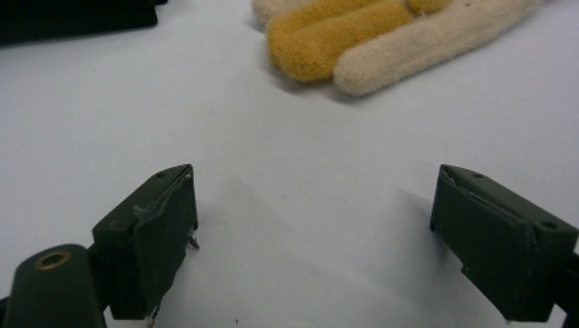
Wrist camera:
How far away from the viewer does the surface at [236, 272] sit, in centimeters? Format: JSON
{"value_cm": 9.7}
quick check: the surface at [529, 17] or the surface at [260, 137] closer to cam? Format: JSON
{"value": "surface at [260, 137]"}
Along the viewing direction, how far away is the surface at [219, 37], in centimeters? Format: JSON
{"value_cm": 14.8}
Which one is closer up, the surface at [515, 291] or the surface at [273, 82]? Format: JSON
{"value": "surface at [515, 291]"}
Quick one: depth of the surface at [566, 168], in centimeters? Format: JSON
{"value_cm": 11.4}
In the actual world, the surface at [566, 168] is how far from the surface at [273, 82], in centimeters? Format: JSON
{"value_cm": 12.2}
